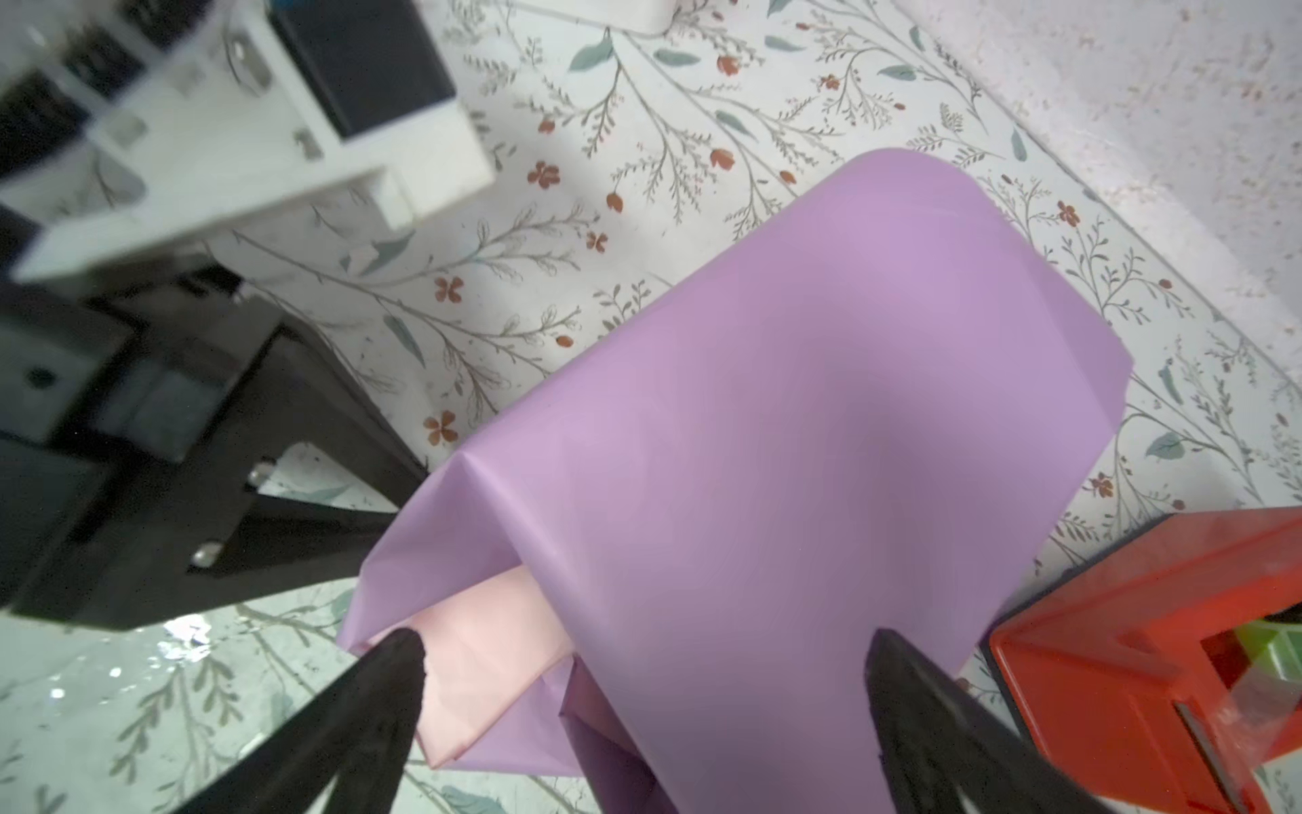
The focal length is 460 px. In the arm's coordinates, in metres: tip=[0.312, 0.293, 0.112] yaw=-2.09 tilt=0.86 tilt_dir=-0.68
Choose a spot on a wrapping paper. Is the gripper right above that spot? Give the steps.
Wrapping paper: at (725, 540)
Spot straight below the gripper: (634, 648)
Gap right in the image ≈ 0.025 m
Gap up in the image ≈ 0.026 m
Image right, in the arm's axes = (cos(yaw), sin(yaw)) = (cos(-2.09), sin(-2.09)) = (-0.496, -0.868)
Image up, in the arm's axes = (-sin(yaw), cos(yaw)) = (0.868, -0.496)
Move = gap right × image right + gap up × image up = 0.025 × (-0.496, -0.868) + 0.026 × (0.868, -0.496) = (0.010, -0.035) m
New position = tip + move = (0.312, 0.293) + (0.010, -0.035) = (0.322, 0.258) m
Distance to move = √(0.010² + (-0.035)²) = 0.036 m
Lined up (within 0.02 m)? 0.036 ≥ 0.02, so no
